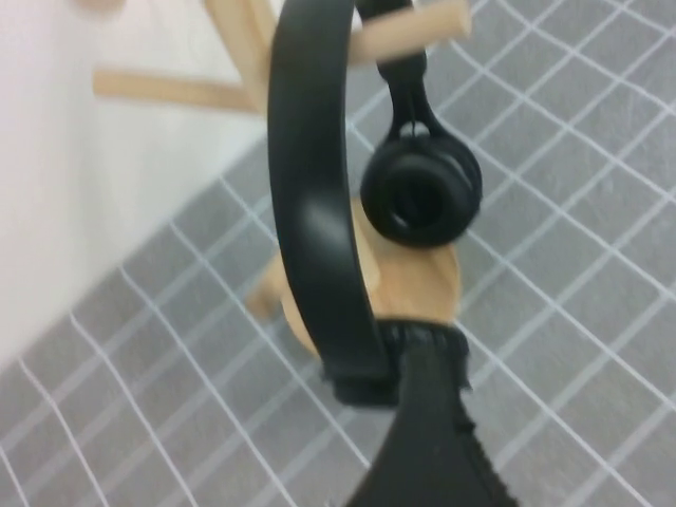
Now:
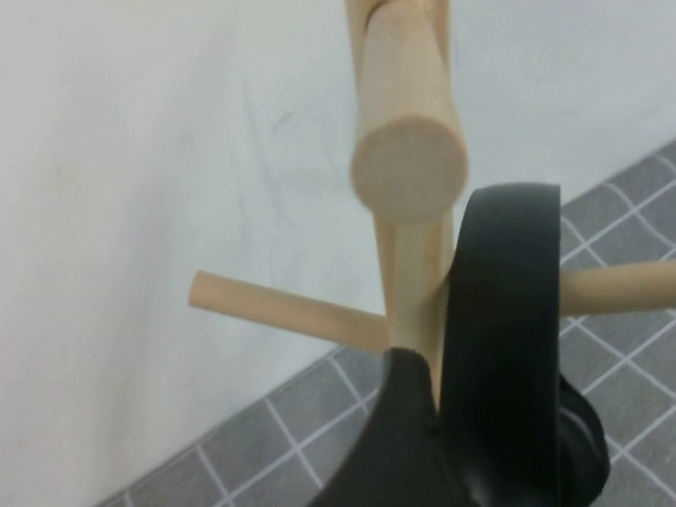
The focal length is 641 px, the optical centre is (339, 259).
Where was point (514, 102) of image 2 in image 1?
out of view
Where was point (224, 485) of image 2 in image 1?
[198, 255]
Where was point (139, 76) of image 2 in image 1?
out of view
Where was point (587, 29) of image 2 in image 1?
out of view
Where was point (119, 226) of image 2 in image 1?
[49, 46]
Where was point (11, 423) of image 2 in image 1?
[9, 225]
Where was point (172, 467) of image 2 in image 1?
[154, 247]
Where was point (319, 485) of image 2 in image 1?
[272, 244]
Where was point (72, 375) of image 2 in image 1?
[47, 180]
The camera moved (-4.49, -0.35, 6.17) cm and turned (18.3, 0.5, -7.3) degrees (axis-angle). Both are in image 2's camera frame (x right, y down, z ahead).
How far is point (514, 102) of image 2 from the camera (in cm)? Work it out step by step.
Match in image 1: out of view, so can't triangulate
Depth by eye ≈ 39.1 cm
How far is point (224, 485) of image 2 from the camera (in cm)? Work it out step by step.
Match in image 1: (198, 255)
Lens distortion: small
With the camera's turn undone = (198, 255) rotated by (-18.3, -0.5, 7.3) degrees = (174, 446)
Shift in x = 174 - 224 = -50 px
Pixels from centre = 174 - 339 = -165 px
Depth = (focal length * move right - pixels from centre * move ahead) / shift = (641 * (-4.49) - (-165) * 6.17) / (-50) = (-2878.09 - (-1018.05)) / (-50) = -1860.04 / (-50) = 37.2 cm
